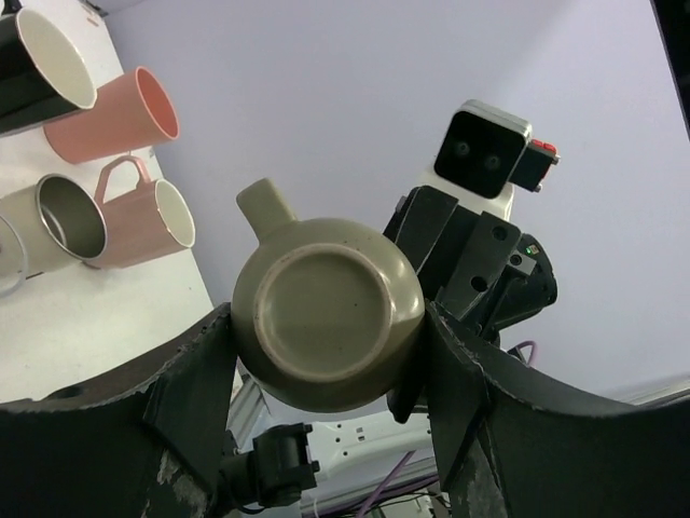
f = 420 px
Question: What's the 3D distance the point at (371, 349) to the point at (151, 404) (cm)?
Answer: Between the point at (371, 349) and the point at (151, 404), the distance is 5.5 centimeters.

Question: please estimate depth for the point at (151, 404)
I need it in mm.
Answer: The z-distance from the camera to the point at (151, 404) is 85 millimeters.

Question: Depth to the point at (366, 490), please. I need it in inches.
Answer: From the lens, the point at (366, 490) is about 31.7 inches away.

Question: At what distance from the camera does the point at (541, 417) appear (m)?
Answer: In this image, the depth of the point at (541, 417) is roughly 0.062 meters.

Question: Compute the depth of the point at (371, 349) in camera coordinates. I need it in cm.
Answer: Measured from the camera, the point at (371, 349) is 11.5 centimeters away.

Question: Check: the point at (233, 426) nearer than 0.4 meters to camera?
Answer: No.

